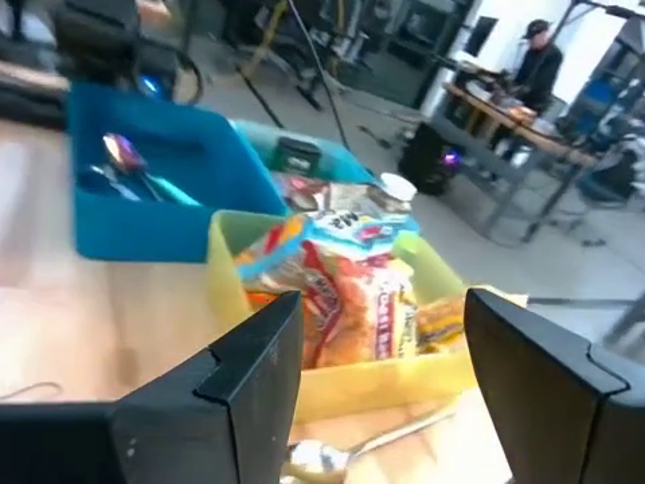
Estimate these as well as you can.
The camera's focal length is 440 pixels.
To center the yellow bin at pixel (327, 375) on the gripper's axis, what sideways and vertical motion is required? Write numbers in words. three centimetres to the left; thirteen centimetres down
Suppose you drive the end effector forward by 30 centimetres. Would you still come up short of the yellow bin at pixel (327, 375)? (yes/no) no
